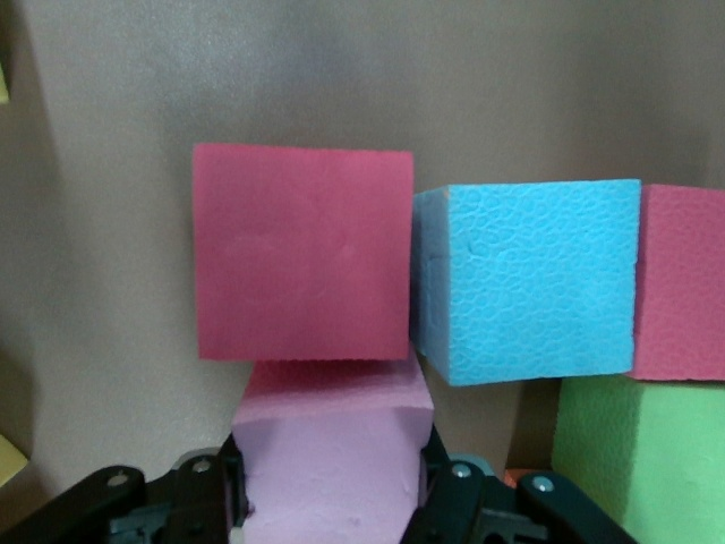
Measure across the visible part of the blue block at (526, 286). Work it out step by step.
True size: about 5.6 cm
Opposite edges: (523, 184), (529, 378)
Size in pixels = sqrt((529 - 523)^2 + (378 - 184)^2) = 194 px
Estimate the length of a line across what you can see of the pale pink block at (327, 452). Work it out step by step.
True size: about 5.1 cm
Opposite edges: (245, 459), (422, 445)
Size in pixels = sqrt((422 - 245)^2 + (459 - 445)^2) = 178 px
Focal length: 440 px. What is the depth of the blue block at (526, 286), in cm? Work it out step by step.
Depth = focal length * true size / size in pixels = 440 * 5.6 / 194 = 12.7 cm
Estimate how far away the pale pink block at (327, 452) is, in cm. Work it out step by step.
Depth = focal length * true size / size in pixels = 440 * 5.1 / 178 = 12.6 cm
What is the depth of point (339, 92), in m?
0.175
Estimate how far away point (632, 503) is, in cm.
14.1
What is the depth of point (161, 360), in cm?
17.8
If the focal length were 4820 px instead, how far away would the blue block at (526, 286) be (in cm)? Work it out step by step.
Depth = focal length * true size / size in pixels = 4820 * 5.6 / 194 = 139.1 cm
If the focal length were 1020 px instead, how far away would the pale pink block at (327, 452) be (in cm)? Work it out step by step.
Depth = focal length * true size / size in pixels = 1020 * 5.1 / 178 = 29.2 cm
